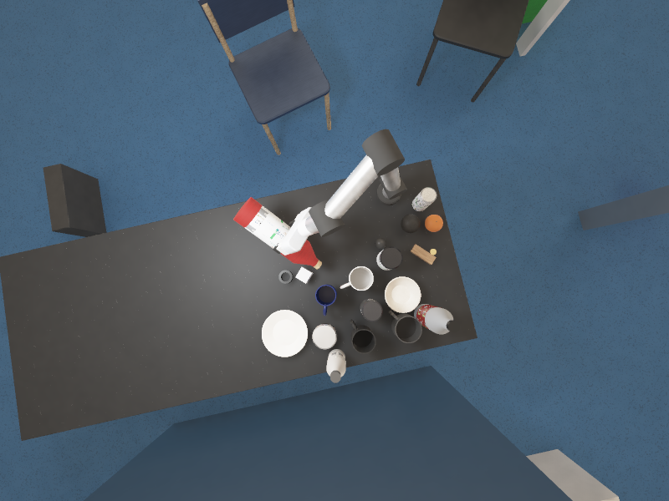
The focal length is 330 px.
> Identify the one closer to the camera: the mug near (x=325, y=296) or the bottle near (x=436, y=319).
The bottle
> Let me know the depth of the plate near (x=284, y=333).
~114.7 centimeters
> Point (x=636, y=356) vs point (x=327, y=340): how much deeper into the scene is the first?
~91.1 centimeters
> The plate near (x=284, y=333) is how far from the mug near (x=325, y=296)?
~19.5 centimeters
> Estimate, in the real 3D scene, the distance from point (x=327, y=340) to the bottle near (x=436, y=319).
~37.8 centimeters
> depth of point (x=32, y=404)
~114.8 centimeters
